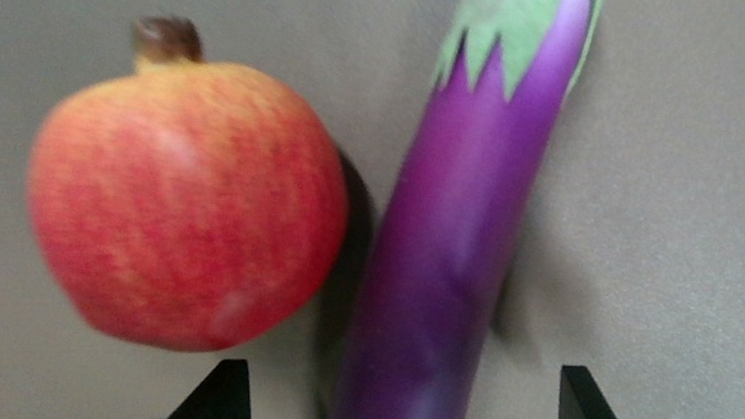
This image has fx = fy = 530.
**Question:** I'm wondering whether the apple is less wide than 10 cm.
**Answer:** yes

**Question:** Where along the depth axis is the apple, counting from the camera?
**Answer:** 10.8 cm

